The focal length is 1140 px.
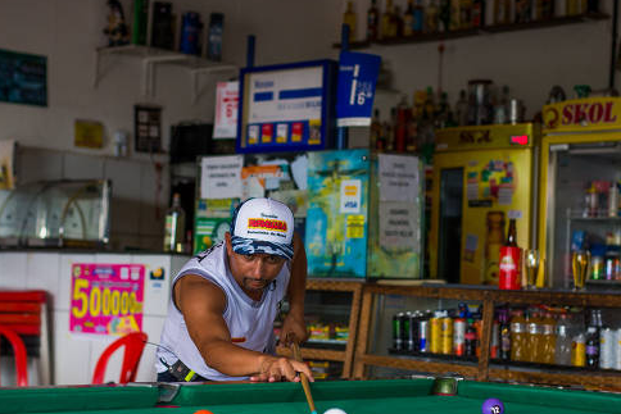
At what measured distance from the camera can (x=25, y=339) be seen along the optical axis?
22.0ft

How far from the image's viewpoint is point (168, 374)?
3.98 metres

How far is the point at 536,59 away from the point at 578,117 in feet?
5.71

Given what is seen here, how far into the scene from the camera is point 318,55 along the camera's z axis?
9915mm

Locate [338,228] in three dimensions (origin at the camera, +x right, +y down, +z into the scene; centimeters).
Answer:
(15, 12, 605)

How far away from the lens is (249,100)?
261 inches

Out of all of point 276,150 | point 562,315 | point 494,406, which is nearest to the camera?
point 494,406

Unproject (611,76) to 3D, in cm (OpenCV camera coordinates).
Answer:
(220, -96, 833)

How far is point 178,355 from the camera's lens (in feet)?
13.0

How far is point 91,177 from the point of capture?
8.20 m

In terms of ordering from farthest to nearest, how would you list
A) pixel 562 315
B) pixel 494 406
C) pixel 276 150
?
pixel 276 150, pixel 562 315, pixel 494 406

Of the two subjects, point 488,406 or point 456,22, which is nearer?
point 488,406

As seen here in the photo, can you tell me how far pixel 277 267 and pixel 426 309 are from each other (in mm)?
2186

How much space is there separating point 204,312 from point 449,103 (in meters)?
5.93

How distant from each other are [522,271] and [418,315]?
60 centimetres

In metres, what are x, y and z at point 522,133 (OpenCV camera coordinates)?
(1.43, -0.49, 7.65)

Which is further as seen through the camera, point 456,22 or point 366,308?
point 456,22

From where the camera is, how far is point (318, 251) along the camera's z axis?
6.11m

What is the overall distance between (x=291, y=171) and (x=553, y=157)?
6.49ft

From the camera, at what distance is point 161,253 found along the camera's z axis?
6.19 metres

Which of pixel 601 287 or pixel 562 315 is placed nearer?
pixel 562 315

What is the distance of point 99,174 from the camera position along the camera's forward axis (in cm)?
826

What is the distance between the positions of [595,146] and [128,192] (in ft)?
11.2
